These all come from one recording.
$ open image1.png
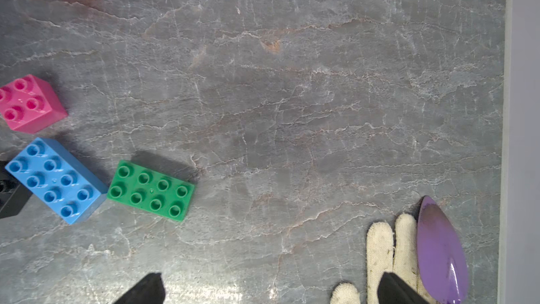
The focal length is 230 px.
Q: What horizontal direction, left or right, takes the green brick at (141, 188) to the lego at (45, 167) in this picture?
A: Left
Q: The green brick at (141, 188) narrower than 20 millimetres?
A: No
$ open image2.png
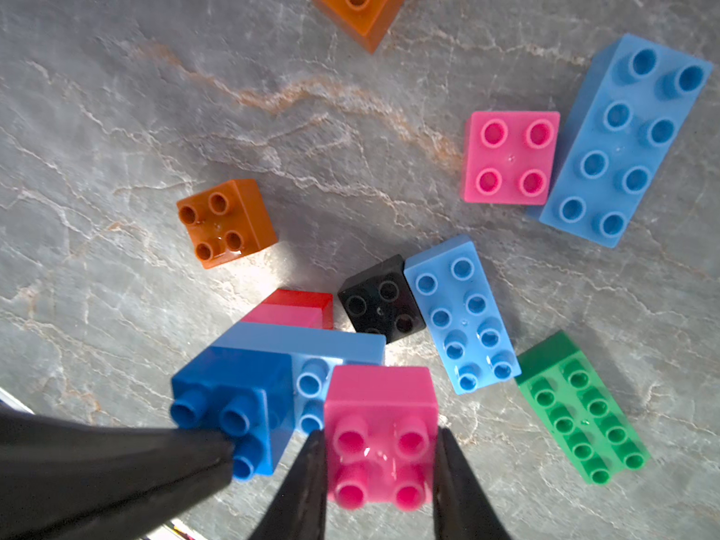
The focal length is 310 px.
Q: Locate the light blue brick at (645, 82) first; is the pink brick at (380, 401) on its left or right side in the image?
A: Left
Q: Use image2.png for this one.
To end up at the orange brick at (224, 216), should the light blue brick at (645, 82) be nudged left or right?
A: Left
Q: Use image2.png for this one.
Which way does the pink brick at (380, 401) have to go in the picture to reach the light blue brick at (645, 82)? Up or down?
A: Up
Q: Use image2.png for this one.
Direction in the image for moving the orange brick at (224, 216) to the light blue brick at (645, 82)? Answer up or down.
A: Up
